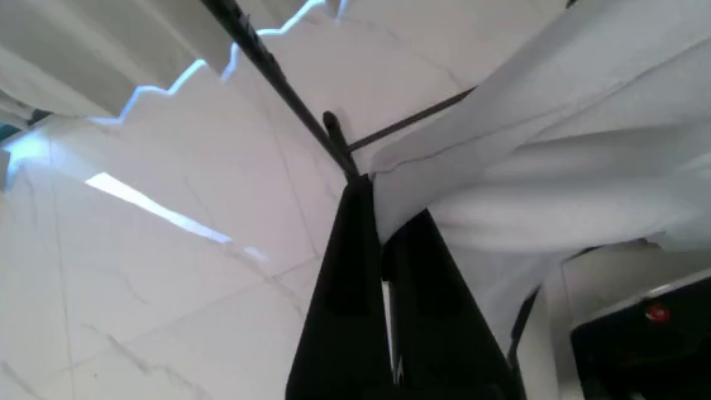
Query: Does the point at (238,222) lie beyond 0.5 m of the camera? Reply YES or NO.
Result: YES
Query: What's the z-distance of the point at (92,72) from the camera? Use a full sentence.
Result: The camera's distance to the point at (92,72) comes out to 1.22 m.
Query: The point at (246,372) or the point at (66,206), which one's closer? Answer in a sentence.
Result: Between the point at (246,372) and the point at (66,206), the nearer to the camera turns out to be the point at (246,372).
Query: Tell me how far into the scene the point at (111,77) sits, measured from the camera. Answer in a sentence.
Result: From where the picture was taken, the point at (111,77) is about 1.27 m away.
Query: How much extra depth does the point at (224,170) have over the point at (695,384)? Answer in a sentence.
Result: Along the depth axis, the point at (224,170) lies beyond the point at (695,384) by 0.60 m.
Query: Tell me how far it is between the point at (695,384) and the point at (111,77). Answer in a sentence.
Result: Going straight from the point at (695,384) to the point at (111,77) covers 1.57 m.
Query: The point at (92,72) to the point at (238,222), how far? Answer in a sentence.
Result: The 3D distance between the point at (92,72) and the point at (238,222) comes to 0.66 m.
